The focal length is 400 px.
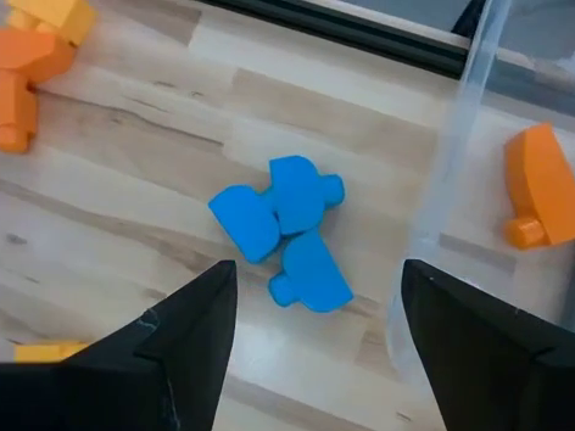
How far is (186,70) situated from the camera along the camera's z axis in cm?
38.0

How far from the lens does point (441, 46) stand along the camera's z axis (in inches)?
13.77

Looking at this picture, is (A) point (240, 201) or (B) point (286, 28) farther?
(B) point (286, 28)

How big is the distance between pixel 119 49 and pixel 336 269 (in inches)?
11.72

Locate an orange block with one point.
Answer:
(543, 185)

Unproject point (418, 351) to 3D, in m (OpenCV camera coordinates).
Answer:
(0.032, 0.033, 0.097)

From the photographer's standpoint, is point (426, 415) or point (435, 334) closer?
point (435, 334)

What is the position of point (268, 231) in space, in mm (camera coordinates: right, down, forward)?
(-15, 13, 323)

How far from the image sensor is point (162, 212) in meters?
0.363

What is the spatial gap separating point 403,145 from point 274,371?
0.229m

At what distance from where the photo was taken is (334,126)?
36.4 cm

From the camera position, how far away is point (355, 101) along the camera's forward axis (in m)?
0.365

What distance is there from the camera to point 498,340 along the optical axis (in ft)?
0.218

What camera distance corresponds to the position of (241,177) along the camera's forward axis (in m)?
0.363

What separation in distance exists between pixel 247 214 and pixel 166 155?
0.107m

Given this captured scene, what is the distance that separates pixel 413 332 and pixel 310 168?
9.40 inches

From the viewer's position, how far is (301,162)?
0.329m

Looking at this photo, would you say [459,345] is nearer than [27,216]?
Yes
